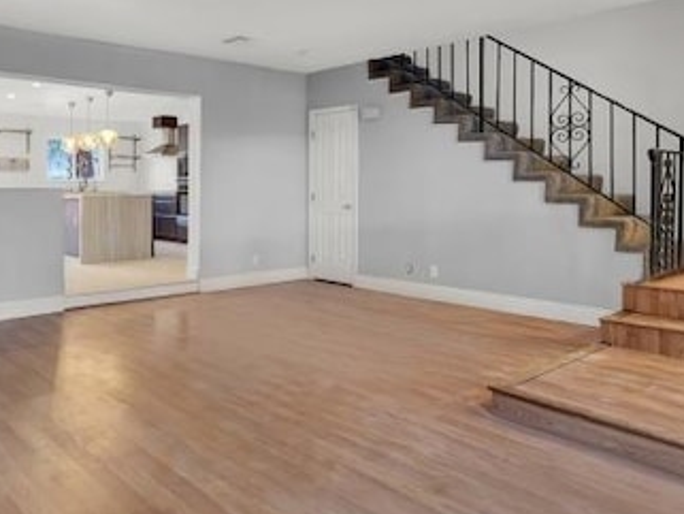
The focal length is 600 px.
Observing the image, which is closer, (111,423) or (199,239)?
(111,423)

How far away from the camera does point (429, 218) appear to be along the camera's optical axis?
6.66 m

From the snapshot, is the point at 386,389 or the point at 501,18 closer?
the point at 386,389

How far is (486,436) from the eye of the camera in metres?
3.22

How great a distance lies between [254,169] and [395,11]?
9.01ft

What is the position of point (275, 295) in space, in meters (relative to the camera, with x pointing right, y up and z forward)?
(-0.76, -0.40, 6.59)

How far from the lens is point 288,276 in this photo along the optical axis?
7.57m

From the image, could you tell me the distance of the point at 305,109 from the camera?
761cm

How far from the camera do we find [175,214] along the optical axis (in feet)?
34.9

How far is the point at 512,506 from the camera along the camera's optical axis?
256 cm

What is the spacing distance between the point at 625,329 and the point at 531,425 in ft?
5.09

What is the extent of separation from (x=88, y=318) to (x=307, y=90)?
161 inches

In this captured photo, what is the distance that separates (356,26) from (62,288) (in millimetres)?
3627

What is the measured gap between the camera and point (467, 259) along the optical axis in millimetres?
6423

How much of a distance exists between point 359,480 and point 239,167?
4.83 metres

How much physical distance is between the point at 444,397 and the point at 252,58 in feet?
14.4

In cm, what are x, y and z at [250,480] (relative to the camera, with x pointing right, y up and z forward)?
(-39, -90, 253)

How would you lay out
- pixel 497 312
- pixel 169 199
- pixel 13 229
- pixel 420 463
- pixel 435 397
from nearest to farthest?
pixel 420 463
pixel 435 397
pixel 13 229
pixel 497 312
pixel 169 199

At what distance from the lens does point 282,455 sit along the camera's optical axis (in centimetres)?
279

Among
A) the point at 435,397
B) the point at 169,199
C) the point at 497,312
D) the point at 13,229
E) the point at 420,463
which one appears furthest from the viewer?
the point at 169,199

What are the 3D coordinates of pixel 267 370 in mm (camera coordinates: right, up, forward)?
(-514, -726, 4002)

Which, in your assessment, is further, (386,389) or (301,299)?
(301,299)

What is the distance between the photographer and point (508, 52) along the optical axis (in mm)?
7230
